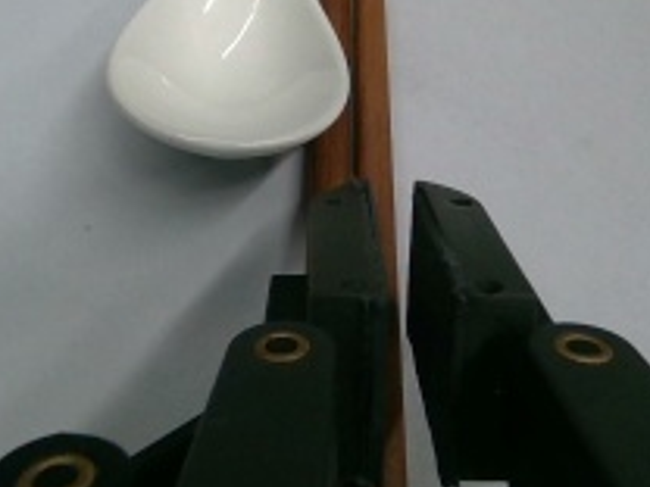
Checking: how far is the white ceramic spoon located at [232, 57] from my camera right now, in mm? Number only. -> 126
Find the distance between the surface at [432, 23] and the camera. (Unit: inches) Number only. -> 6.1
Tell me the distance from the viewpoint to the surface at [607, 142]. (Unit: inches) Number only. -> 5.8
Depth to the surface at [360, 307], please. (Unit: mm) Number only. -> 77
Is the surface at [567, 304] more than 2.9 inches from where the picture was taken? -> yes
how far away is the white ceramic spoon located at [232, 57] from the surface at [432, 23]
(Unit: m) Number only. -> 0.054
